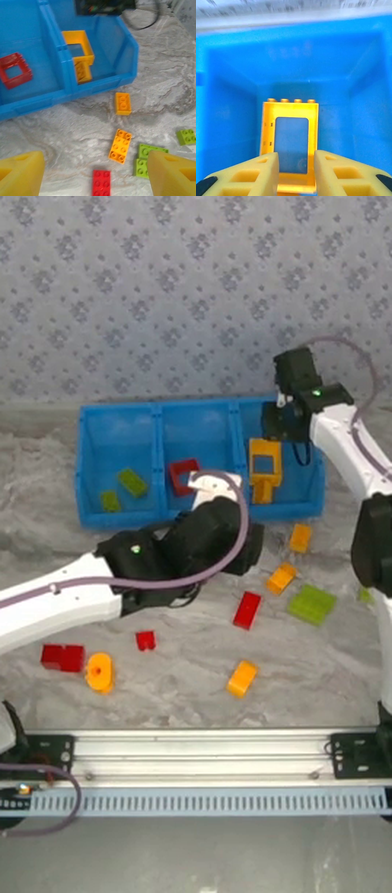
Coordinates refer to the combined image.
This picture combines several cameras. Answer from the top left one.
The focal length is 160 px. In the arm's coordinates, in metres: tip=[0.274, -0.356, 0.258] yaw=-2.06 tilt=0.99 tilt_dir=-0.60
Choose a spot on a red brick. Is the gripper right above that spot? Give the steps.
Red brick: pixel (101, 183)
Where the gripper would land: (73, 182)
Offset right in the picture ≈ 0.049 m
Offset up in the picture ≈ -0.001 m
Picture right, in the arm's axes = (cos(yaw), sin(yaw)) = (cos(-2.06), sin(-2.06)) = (-0.470, -0.883)
Picture up, in the arm's axes = (-sin(yaw), cos(yaw)) = (0.883, -0.470)
Move = offset right · picture right + offset up · picture up = 0.049 · (-0.470, -0.883) + (-0.001) · (0.883, -0.470) = (-0.024, -0.043) m
New position = tip + move = (0.274, -0.356) + (-0.024, -0.043) = (0.250, -0.399) m
Length of the move = √((-0.024)² + (-0.043)²) = 0.049 m
Lined up (within 0.02 m)? 0.049 ≥ 0.02, so no
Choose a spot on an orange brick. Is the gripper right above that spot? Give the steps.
Orange brick: pixel (83, 71)
Where the gripper would land: (73, 182)
Offset right in the picture ≈ 0.006 m
Offset up in the picture ≈ 0.235 m
Picture right, in the arm's axes = (cos(yaw), sin(yaw)) = (cos(-2.06), sin(-2.06)) = (-0.470, -0.883)
Picture up, in the arm's axes = (-sin(yaw), cos(yaw)) = (0.883, -0.470)
Move = offset right · picture right + offset up · picture up = 0.006 · (-0.470, -0.883) + 0.235 · (0.883, -0.470) = (0.205, -0.116) m
New position = tip + move = (0.274, -0.356) + (0.205, -0.116) = (0.479, -0.472) m
Length of the move = √(0.205² + (-0.116)²) = 0.236 m
Lined up (within 0.02 m)? 0.236 ≥ 0.02, so no
